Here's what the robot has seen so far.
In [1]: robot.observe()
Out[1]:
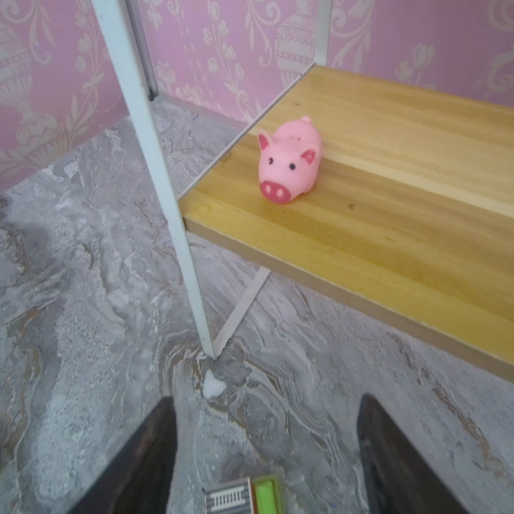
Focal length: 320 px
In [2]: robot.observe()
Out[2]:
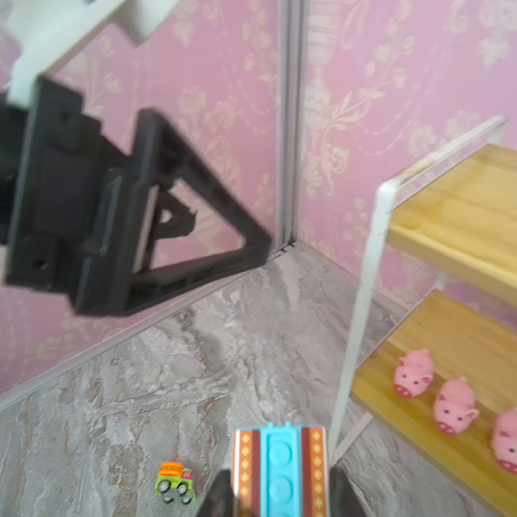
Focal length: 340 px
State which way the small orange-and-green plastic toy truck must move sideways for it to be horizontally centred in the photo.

Right

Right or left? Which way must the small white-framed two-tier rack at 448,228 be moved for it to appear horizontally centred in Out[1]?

Left

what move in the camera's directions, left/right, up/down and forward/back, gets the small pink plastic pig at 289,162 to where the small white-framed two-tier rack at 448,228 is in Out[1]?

Right 79mm / down 30mm / forward 1mm

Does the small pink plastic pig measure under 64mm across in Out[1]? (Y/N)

Y

